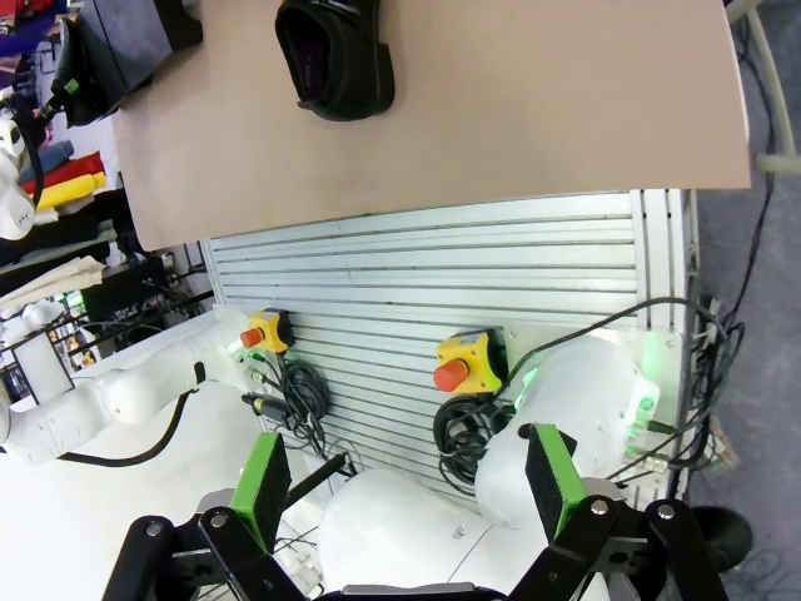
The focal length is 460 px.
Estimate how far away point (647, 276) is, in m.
0.48
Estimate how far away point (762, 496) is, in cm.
107.6
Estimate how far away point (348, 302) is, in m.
0.82
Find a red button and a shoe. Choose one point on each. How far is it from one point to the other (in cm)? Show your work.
Red button: at (452, 372), depth ~ 59.9 cm
Shoe: at (341, 65), depth ~ 37.9 cm
Gap in the image plane ~ 33.3 cm
Depth gap = 59.9 - 37.9 = 22.0 cm
Straight-line distance = sqrt(gap in the image plane**2 + depth gap**2) = sqrt(33.3**2 + 22.0**2) = 39.9 cm
